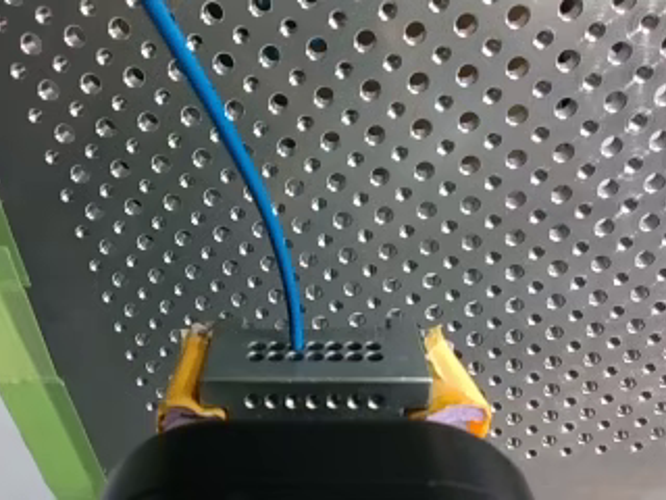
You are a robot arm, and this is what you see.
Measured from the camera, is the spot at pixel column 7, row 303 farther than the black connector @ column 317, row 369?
yes

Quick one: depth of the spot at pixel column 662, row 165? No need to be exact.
29 cm

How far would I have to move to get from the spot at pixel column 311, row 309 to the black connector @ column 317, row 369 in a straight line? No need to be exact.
22 cm

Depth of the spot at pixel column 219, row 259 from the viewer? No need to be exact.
32 cm

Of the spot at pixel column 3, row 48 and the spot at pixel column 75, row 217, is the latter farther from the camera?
yes

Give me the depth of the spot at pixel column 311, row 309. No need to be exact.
33 cm

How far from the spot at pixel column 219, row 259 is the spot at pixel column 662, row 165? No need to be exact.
21 cm

